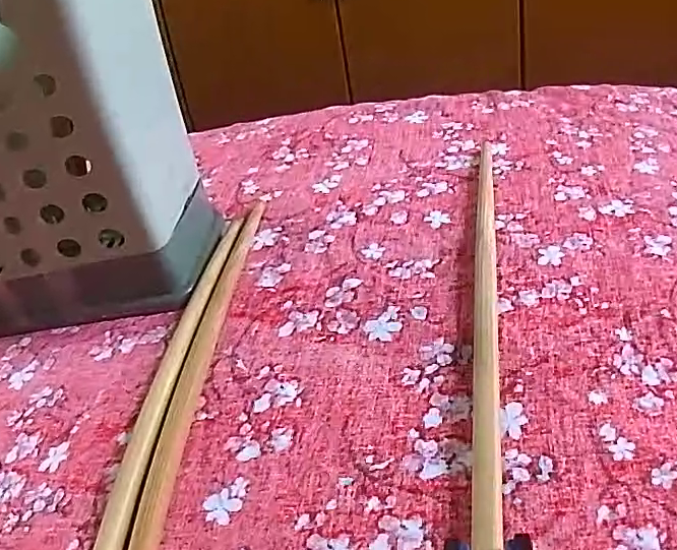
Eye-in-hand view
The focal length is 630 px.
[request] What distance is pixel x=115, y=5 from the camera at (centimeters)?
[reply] 16.7 cm
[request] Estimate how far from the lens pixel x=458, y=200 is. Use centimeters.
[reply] 22.6 cm
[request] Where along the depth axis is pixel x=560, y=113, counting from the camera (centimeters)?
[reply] 27.5 cm
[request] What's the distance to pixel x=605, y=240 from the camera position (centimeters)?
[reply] 19.4 cm
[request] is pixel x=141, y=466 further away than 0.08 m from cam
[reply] yep
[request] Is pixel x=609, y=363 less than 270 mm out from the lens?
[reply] yep
